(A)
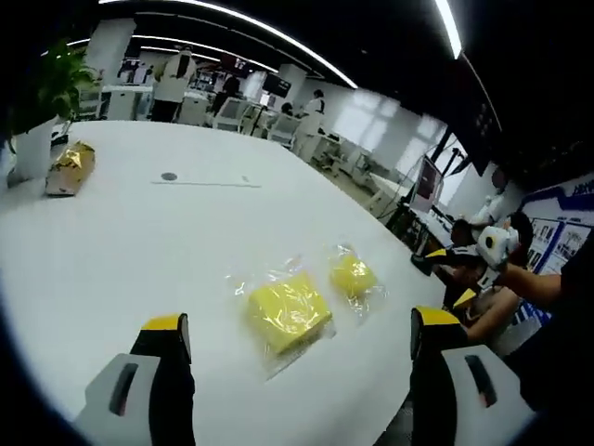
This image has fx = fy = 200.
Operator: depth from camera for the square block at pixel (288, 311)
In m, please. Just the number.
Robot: 0.20
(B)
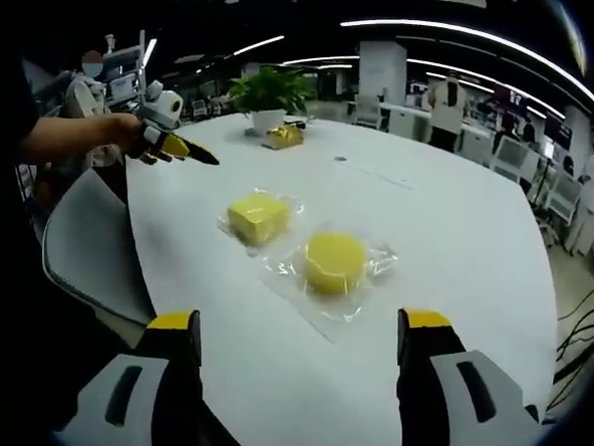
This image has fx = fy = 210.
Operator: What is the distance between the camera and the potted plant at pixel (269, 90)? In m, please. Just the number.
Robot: 0.74
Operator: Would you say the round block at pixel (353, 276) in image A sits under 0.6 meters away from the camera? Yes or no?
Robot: yes
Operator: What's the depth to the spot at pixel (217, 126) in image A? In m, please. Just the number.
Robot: 2.16
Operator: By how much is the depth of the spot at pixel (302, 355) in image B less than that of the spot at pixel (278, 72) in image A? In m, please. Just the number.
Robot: 5.19
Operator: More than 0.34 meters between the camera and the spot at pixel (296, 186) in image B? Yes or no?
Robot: yes
